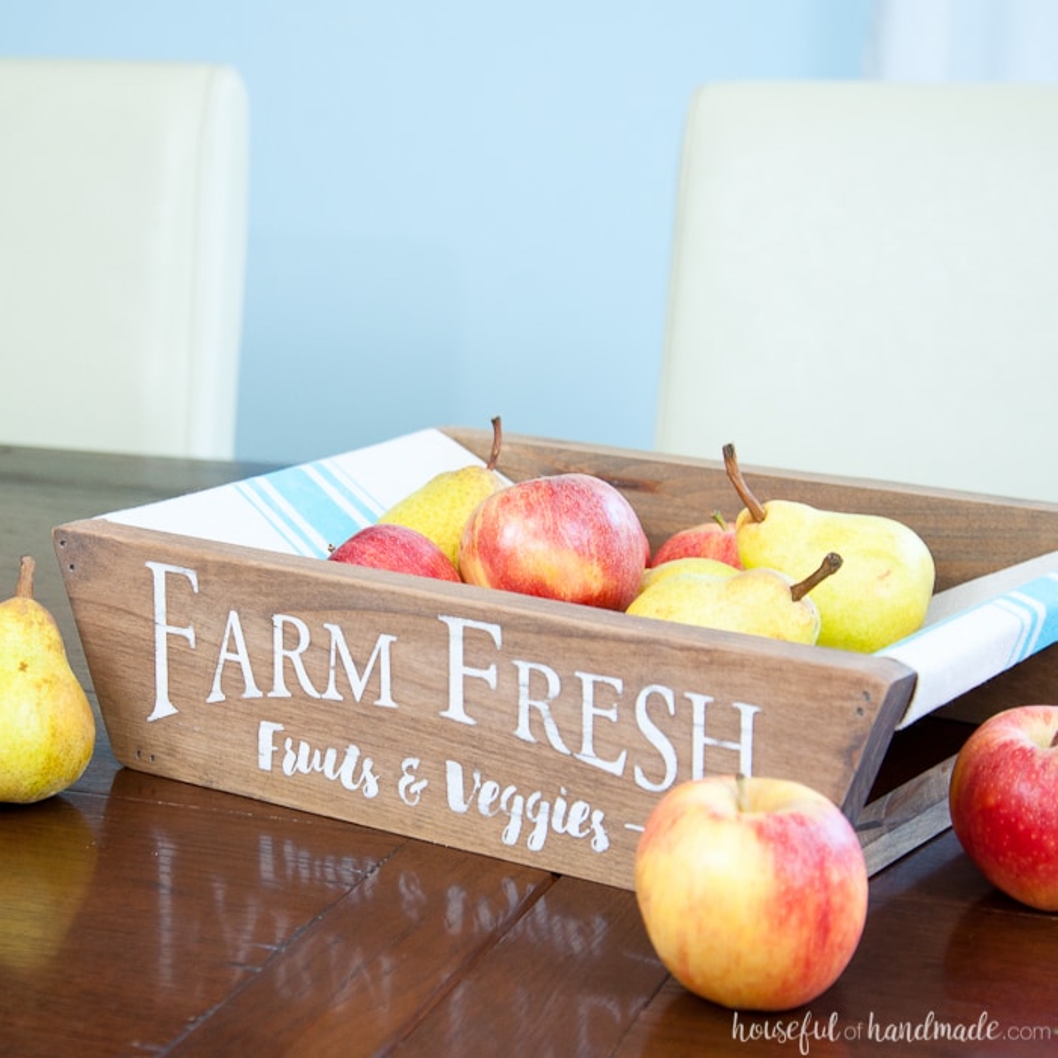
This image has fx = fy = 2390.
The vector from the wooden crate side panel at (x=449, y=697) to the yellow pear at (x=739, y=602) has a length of 11.7 centimeters.
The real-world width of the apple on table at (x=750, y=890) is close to 7.6 centimeters.
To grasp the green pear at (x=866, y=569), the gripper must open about 5.9 centimeters.
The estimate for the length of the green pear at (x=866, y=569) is 10.5 centimeters.
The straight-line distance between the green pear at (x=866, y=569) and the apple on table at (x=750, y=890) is 24.4 centimeters.
